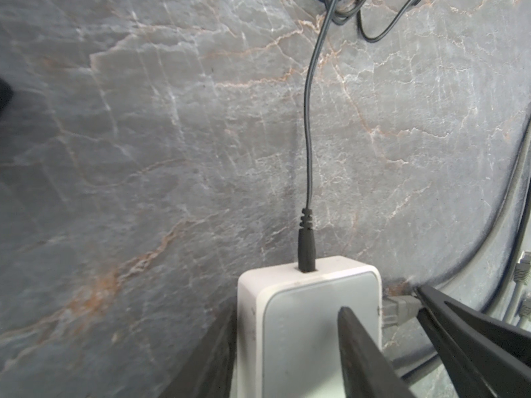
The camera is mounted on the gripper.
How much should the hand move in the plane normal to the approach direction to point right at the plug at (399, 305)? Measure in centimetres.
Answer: The in-plane displacement from the gripper axis to the plug at (399, 305) amounts to 7.1 cm right and 2.7 cm down.
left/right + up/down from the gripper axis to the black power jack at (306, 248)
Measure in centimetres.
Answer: The sideways and vertical offset from the gripper's axis to the black power jack at (306, 248) is 1.2 cm right and 2.3 cm up.
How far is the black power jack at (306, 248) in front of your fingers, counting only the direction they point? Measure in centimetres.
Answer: It's 1.9 cm.
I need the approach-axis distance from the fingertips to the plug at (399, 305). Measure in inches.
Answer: Estimated 1.2 in.
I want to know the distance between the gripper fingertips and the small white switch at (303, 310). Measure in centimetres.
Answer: The fingertips are 1.4 cm from the small white switch at (303, 310).
